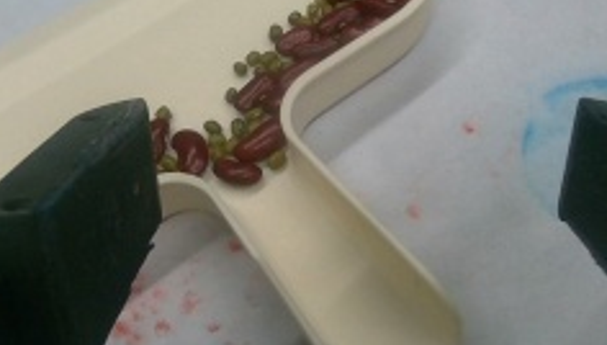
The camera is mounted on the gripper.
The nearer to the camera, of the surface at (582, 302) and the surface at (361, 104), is the surface at (582, 302).
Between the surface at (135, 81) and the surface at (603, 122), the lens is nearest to the surface at (603, 122).
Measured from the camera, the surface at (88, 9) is 8 inches away.
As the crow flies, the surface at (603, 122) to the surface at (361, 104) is 3 inches.
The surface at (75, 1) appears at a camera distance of 8 inches.
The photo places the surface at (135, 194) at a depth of 4 inches.
